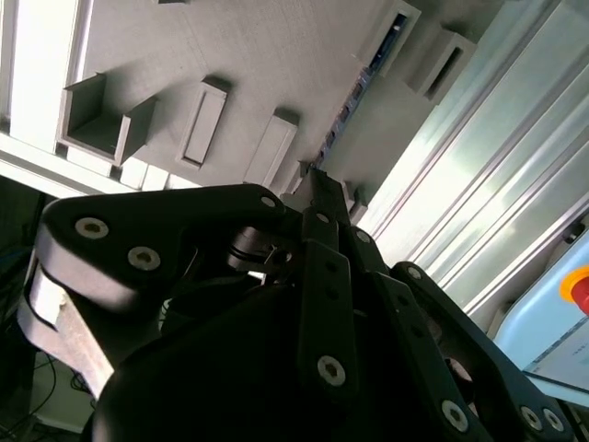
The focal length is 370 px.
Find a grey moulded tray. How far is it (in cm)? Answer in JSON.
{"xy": [109, 135], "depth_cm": 22.9}
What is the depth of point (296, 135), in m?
0.24
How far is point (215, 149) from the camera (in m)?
0.25
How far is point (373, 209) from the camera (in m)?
0.28
